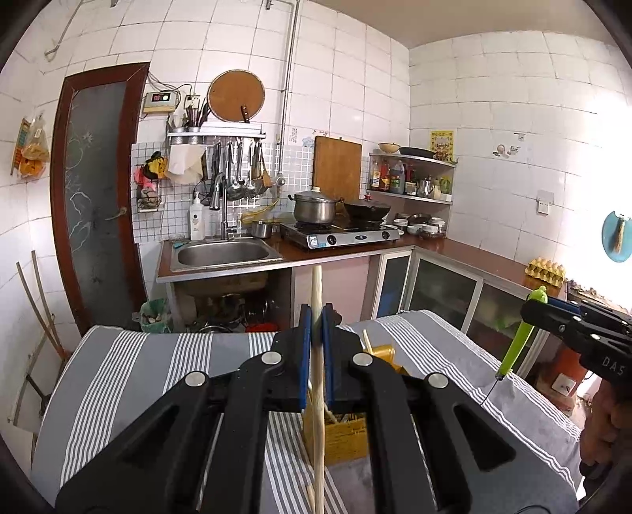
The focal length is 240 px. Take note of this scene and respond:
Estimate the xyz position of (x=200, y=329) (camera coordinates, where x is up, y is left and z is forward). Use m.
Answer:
(-0.449, 0.677, 1.261)

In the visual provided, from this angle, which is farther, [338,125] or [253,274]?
[338,125]

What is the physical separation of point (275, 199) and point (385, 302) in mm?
999

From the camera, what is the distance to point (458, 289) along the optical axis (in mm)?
1303

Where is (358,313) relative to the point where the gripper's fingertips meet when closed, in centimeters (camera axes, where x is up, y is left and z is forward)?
(-36.8, -28.3, 143.0)

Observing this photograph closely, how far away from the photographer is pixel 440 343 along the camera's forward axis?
1.773 ft

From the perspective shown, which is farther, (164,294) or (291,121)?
(291,121)

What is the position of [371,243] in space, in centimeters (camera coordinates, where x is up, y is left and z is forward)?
(5.4, -33.8, 145.2)

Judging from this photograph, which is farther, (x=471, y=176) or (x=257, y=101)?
(x=471, y=176)

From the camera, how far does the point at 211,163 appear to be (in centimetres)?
124.2

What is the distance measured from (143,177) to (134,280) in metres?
0.63

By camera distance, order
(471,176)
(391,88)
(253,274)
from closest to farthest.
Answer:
(253,274), (471,176), (391,88)

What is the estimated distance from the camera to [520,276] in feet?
3.42

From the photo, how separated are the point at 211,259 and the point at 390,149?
1512 mm

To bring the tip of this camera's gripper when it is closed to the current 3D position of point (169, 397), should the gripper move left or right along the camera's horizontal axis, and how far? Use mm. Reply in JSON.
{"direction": "left", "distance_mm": 44}

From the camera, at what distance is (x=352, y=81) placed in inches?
62.57

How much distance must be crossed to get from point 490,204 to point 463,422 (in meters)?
1.98

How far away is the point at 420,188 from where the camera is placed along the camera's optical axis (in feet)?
5.80

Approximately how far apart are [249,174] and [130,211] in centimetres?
76.3

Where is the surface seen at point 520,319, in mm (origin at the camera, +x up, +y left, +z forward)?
(-370, -1130, 952)

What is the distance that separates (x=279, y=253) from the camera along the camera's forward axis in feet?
3.91

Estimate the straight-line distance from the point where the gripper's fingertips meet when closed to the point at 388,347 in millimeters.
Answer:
226

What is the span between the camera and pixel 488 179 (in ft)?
4.82

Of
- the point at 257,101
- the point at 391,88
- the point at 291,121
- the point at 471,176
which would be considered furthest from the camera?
the point at 391,88

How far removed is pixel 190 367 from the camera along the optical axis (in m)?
0.41

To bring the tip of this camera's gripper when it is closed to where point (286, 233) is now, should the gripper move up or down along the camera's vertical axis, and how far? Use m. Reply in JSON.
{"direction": "up", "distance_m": 0.141}

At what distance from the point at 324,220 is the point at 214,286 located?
26.69 inches
